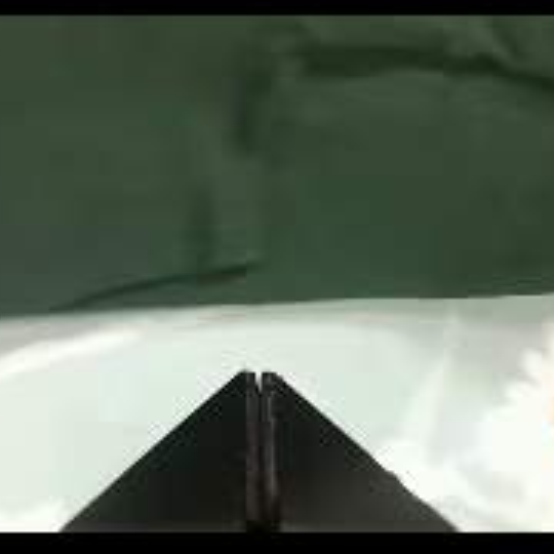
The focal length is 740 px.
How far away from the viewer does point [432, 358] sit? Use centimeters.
35.5 centimeters
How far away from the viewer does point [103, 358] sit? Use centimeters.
28.0 centimeters
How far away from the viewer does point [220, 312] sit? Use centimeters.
30.1 centimeters
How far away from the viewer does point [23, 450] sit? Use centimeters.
27.0 centimeters
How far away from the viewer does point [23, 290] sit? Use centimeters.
26.3 centimeters
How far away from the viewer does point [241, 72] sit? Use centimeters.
29.2 centimeters
